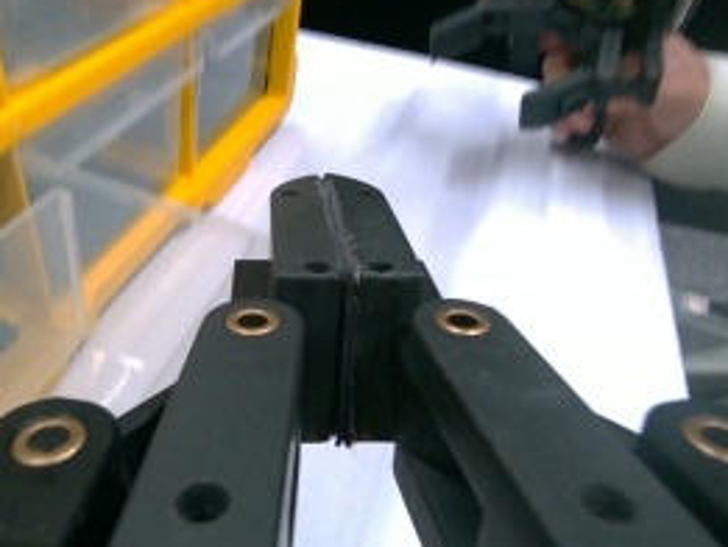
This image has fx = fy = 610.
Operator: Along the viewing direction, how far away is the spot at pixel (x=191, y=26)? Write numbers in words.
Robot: ten inches
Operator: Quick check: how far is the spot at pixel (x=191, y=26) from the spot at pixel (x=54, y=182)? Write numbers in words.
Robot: five inches
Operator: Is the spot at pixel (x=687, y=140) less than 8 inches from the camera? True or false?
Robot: false
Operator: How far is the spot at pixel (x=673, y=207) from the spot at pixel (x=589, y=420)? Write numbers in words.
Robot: eighteen inches
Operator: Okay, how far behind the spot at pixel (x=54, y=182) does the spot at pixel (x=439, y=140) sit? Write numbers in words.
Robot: eleven inches
